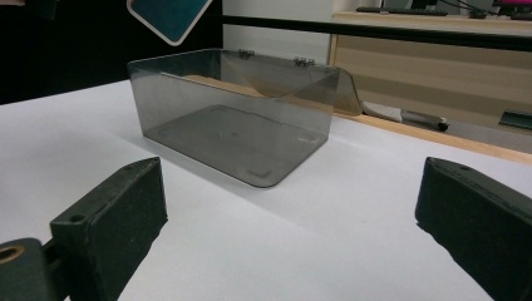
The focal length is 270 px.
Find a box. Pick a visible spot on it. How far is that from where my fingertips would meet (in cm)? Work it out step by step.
Where the fingertips would meet: pixel (286, 166), depth ~ 11.2 cm
Box: pixel (235, 108), depth ~ 25.4 cm
Forward = object depth - fingertip depth = 25.4 - 11.2 = 14.2 cm
Right of the fingertips ~ -3.7 cm
Down from the fingertips ~ -4.5 cm
Straight-line distance = sqrt(forward**2 + right**2 + down**2) = sqrt(14.2**2 + (-3.7)**2 + (-4.5)**2) = 15.3 cm
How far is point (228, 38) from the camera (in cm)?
178.6
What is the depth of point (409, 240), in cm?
22.7
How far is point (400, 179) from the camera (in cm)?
30.5
